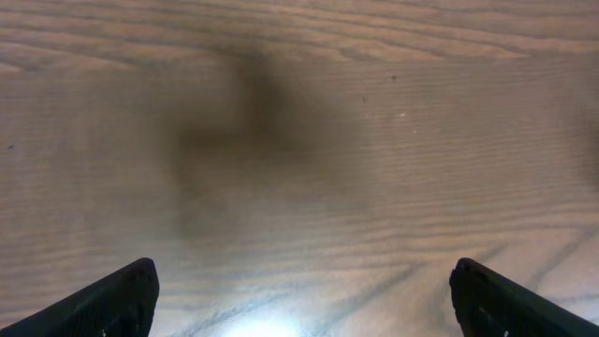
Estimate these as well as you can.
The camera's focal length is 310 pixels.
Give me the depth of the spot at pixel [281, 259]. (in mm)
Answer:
The spot at pixel [281, 259] sits about 230 mm away.
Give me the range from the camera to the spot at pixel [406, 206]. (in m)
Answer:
Looks like 0.259 m.
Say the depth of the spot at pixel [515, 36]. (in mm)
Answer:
About 317 mm from the camera.
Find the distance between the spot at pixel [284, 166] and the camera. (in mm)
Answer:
Maybe 242 mm.
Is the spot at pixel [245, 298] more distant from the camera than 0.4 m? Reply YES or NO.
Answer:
NO.
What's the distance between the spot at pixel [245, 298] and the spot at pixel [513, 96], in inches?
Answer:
About 12.4 in, straight-line.
